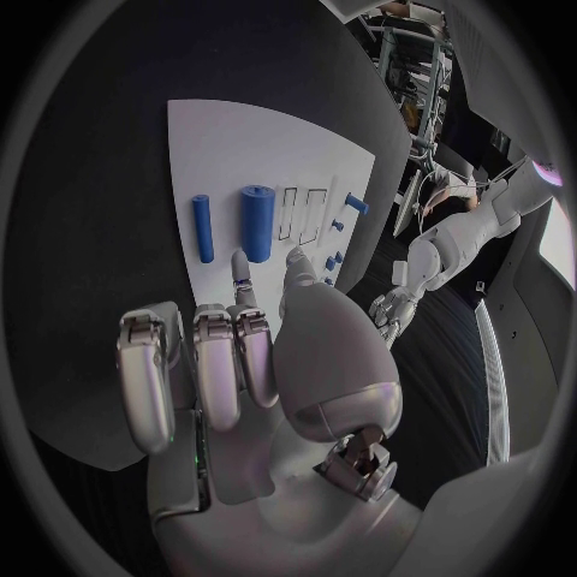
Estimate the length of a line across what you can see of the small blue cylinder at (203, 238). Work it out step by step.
Physical span ≈ 5.1 cm
Opposite edges: (200, 195), (206, 262)
Span in pixels = √((206 − 200)² + (262 − 195)²) = 67 px
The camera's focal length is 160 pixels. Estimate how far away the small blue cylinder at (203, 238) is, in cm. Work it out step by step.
Distance = focal length × physical span / span in pixels = 160 × 5.1 / 67 = 12.2 cm
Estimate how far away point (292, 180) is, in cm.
18.4
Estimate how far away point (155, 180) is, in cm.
9.1
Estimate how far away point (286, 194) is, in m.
0.188
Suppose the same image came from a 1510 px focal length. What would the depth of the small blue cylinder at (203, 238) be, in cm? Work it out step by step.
Distance = focal length × physical span / span in pixels = 1510 × 5.1 / 67 = 114.9 cm
